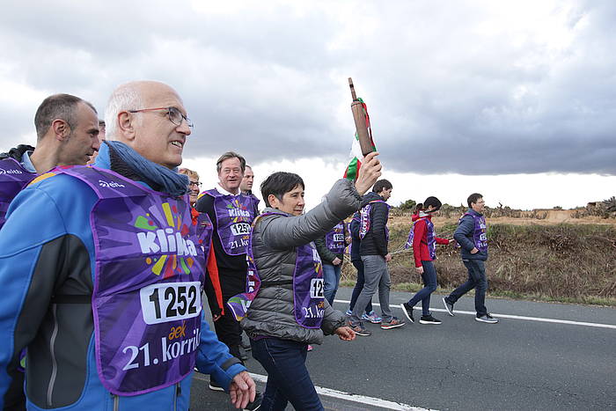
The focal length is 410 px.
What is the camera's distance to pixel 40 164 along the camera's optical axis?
2434 mm

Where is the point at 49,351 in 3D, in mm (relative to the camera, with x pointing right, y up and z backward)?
(-796, -450, -1270)

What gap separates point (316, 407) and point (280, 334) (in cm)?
51

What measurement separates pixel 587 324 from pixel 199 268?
6918 millimetres

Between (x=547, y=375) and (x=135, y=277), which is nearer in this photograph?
(x=135, y=277)

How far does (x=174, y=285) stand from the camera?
59.1 inches

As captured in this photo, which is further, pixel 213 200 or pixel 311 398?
pixel 213 200

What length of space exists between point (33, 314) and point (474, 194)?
6941 millimetres

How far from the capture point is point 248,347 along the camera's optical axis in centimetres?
552

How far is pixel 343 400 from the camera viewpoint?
3.97 meters

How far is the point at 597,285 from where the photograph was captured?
9852 mm

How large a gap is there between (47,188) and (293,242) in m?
1.38

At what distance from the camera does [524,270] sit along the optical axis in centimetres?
1203

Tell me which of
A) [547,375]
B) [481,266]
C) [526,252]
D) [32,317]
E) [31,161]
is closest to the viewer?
[32,317]

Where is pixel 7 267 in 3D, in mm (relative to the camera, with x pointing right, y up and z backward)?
(-872, -179, -1195)

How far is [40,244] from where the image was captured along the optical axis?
1226mm

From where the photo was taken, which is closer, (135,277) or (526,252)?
(135,277)

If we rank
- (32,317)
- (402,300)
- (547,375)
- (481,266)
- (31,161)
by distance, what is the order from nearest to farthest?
(32,317)
(31,161)
(547,375)
(481,266)
(402,300)

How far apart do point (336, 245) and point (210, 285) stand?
3394 millimetres

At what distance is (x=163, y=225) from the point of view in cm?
152

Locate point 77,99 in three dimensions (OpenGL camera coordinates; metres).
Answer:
(-1.46, 0.67, -2.61)

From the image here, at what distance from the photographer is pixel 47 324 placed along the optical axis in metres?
1.30

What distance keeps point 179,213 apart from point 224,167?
3.17 m
